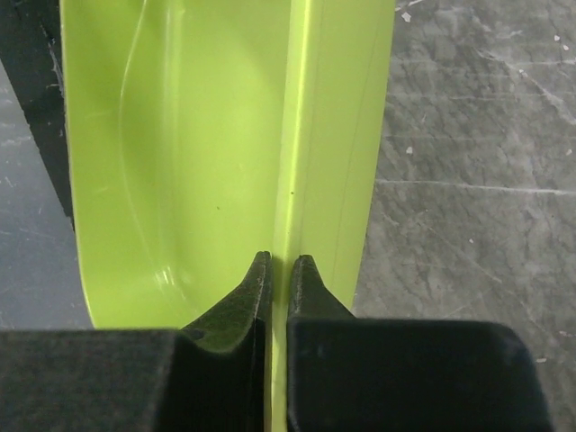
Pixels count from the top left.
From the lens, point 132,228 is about 0.323 metres away.
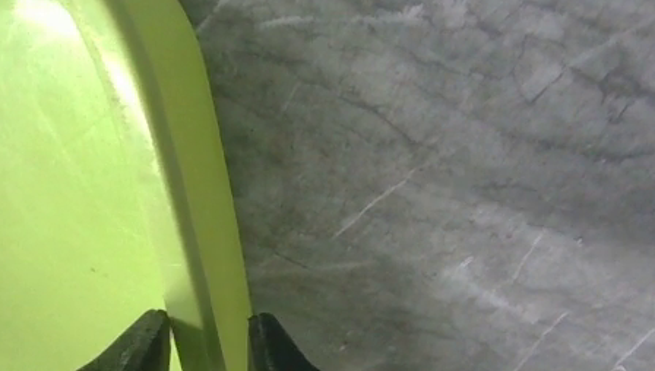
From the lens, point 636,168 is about 0.182 metres away.
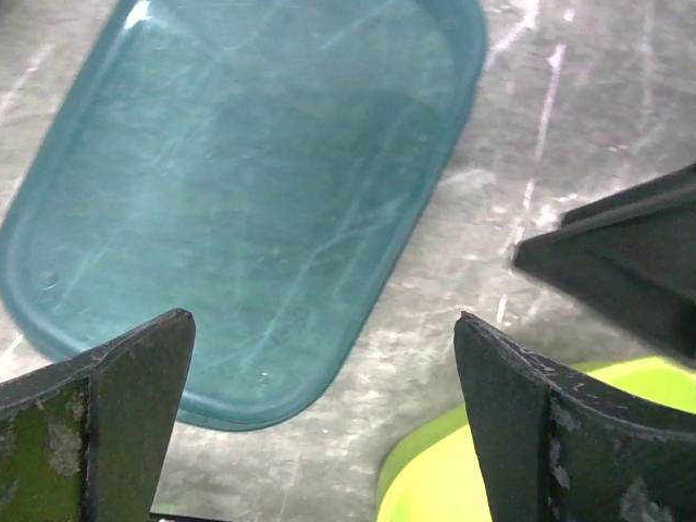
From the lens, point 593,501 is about 0.067 metres away.
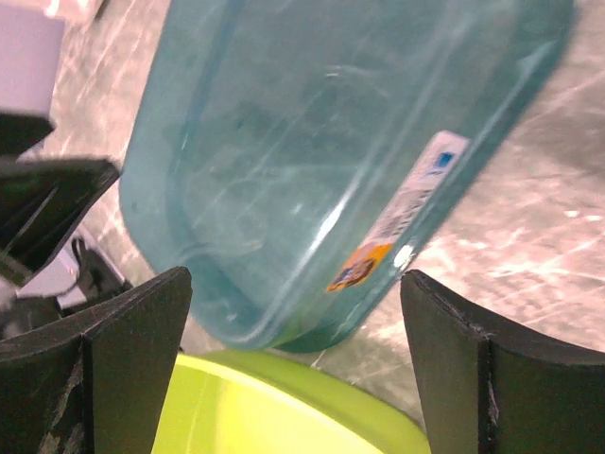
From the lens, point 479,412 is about 0.079 metres away.
